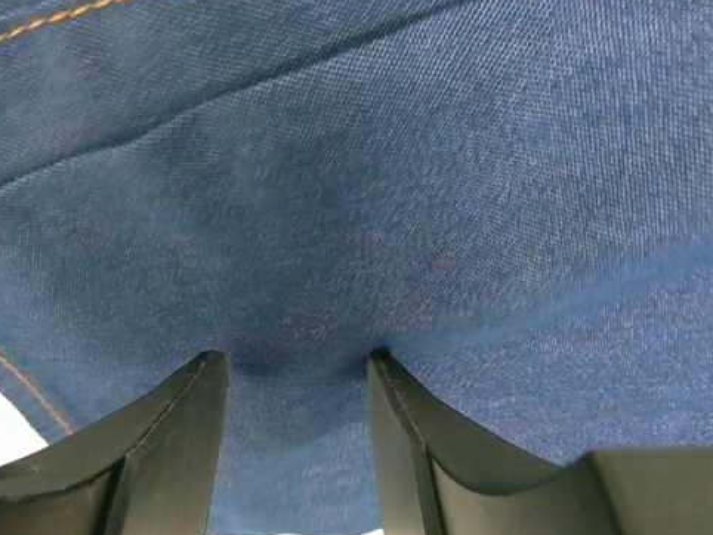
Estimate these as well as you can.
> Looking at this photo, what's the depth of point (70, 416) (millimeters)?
I'd estimate 172 mm.
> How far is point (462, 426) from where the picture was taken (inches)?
It's 3.6 in away.
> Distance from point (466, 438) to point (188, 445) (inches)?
I get 2.0 in.
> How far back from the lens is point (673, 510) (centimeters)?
3.1 cm or so.
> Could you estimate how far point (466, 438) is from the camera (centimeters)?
Roughly 8.7 cm from the viewpoint.
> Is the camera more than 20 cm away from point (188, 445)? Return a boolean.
False
